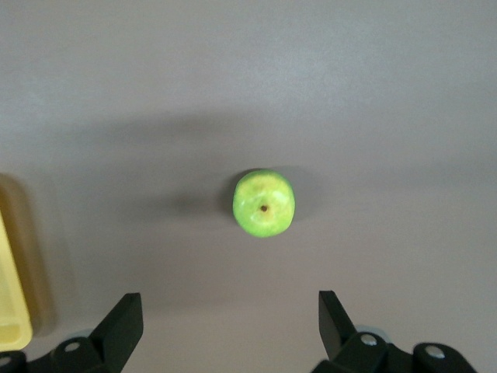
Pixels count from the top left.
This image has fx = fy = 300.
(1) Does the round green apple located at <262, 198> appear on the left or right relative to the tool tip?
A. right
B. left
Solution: A
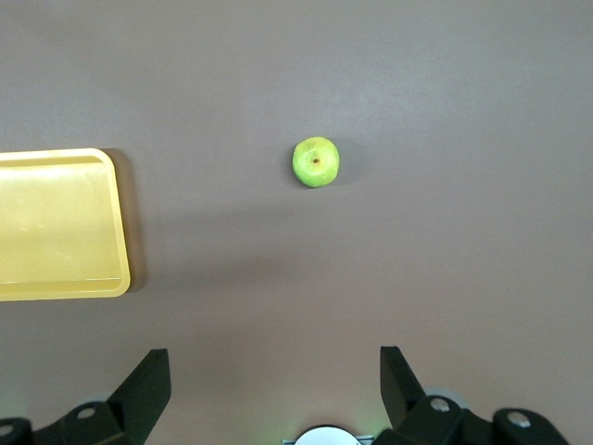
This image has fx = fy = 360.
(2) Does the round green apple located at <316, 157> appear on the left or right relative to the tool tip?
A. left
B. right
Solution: B
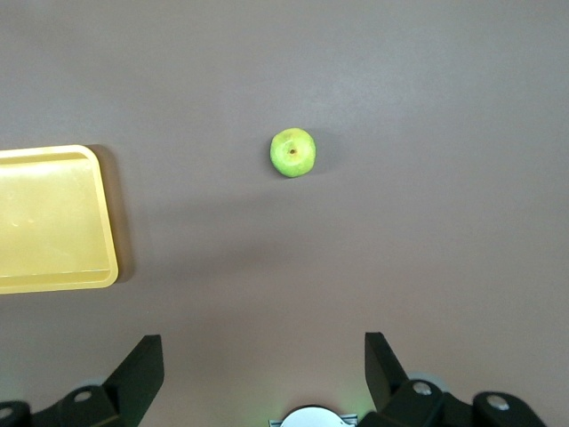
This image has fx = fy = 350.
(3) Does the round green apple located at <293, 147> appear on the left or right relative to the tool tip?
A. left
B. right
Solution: B
